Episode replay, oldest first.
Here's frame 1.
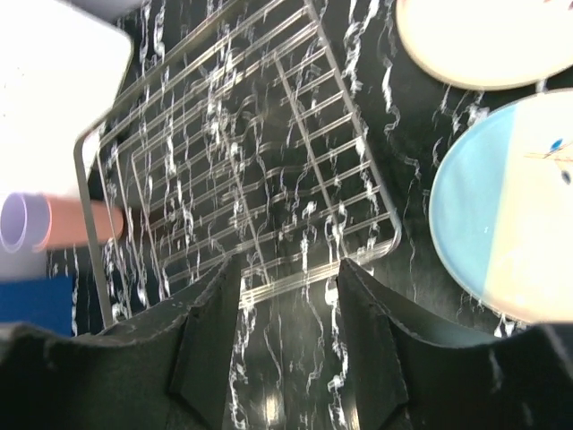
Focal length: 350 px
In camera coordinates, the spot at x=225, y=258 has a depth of 19.9 in.
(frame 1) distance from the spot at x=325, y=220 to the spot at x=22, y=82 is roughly 20.8 in
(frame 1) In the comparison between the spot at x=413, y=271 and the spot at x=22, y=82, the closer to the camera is the spot at x=413, y=271.
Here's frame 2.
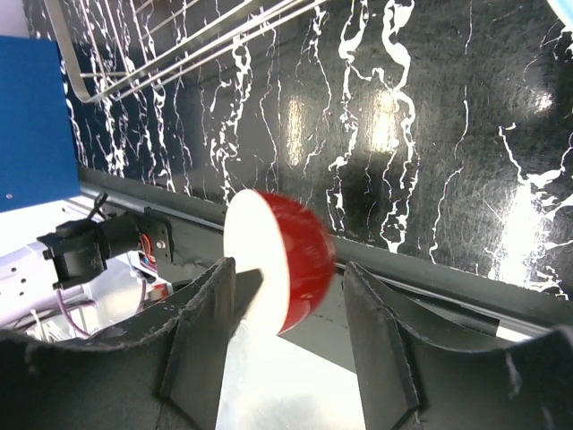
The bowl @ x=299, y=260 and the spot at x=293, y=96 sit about 7.4 in from each other.
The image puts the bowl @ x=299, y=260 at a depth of 9.3 in.
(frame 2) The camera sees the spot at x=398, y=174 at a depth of 12.1 in.
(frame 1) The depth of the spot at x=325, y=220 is 16.9 in.
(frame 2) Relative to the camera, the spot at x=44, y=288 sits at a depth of 18.1 in.
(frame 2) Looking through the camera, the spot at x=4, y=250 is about 28.3 in away.
